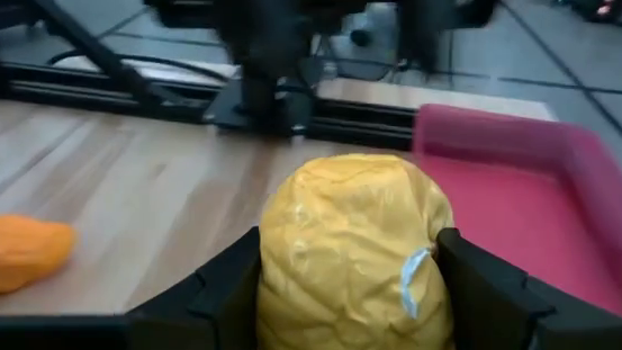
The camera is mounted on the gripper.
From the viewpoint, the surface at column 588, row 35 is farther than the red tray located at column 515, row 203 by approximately 3.106 metres.
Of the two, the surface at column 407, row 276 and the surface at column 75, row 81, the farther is the surface at column 75, row 81.
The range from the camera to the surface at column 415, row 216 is 0.085 metres.
